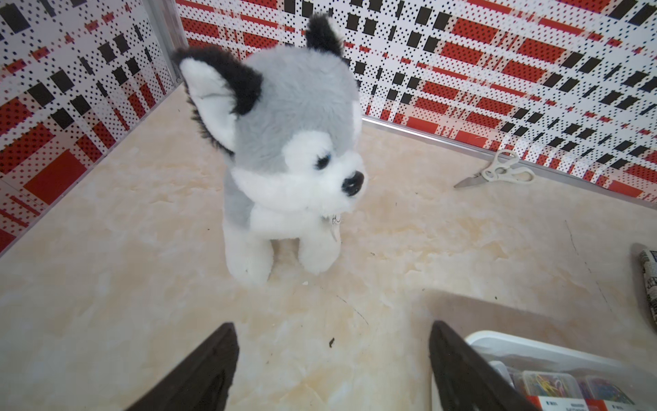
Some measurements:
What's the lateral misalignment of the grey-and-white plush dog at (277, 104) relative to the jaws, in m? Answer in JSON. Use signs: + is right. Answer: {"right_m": -0.030}
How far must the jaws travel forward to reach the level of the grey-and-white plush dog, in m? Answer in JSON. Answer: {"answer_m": 0.075}
